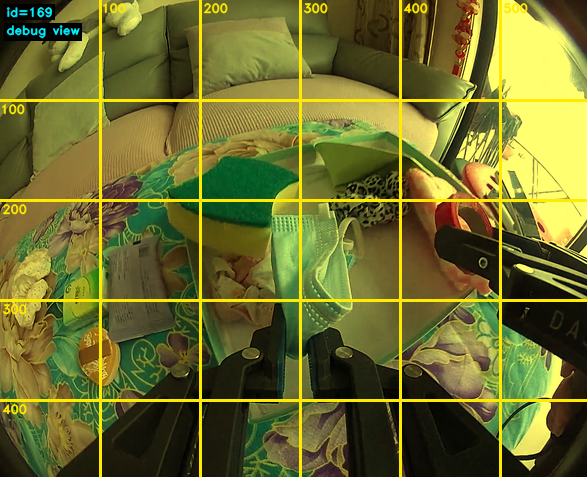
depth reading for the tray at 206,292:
155mm.
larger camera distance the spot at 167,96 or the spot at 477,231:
The spot at 167,96.
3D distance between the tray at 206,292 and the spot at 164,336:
55mm.
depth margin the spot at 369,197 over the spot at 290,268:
52mm.
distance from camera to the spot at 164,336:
151mm.
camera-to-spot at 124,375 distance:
127mm.
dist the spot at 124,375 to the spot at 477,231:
297mm.
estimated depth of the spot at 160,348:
145mm.
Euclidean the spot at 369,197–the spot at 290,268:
95mm.
